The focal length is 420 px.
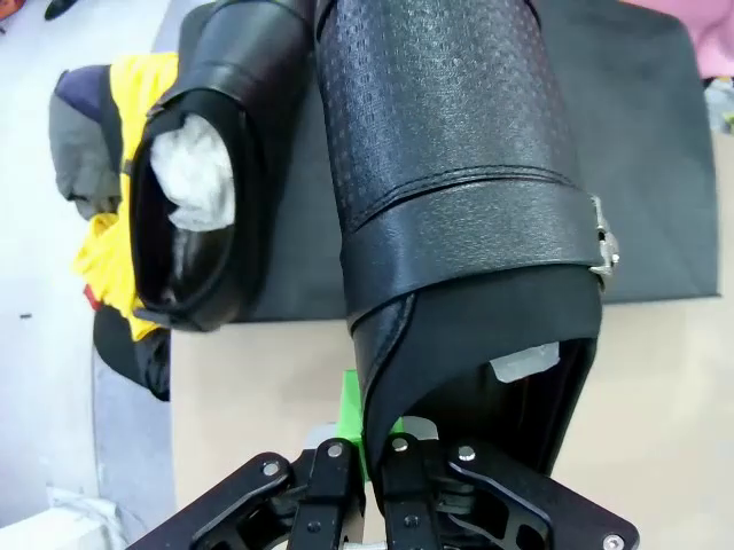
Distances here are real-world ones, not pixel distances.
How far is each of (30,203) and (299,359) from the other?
188.0cm

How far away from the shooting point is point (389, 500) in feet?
0.27

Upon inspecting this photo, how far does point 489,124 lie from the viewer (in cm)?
9.4

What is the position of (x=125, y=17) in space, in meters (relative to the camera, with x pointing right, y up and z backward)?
(-1.240, 1.351, -1.556)

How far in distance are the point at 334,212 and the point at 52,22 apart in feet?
9.24

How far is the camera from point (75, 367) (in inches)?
50.61

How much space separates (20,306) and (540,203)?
199.9 cm

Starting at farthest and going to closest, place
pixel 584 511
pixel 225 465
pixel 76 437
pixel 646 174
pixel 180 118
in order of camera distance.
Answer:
1. pixel 76 437
2. pixel 225 465
3. pixel 646 174
4. pixel 180 118
5. pixel 584 511

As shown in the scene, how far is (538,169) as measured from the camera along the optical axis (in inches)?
3.68

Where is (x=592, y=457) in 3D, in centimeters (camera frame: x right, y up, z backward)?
(20.1, -15.8, -31.3)

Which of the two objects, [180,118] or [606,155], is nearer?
[180,118]

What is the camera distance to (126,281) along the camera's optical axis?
0.74 meters

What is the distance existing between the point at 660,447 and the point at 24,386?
202.0cm

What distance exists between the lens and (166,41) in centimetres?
149.3

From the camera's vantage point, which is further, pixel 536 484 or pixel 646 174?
pixel 646 174

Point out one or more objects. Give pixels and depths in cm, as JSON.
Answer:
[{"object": "shoe", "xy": [459, 172], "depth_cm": 9.2}]

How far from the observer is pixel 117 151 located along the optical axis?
25.02 inches

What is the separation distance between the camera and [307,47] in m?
0.24
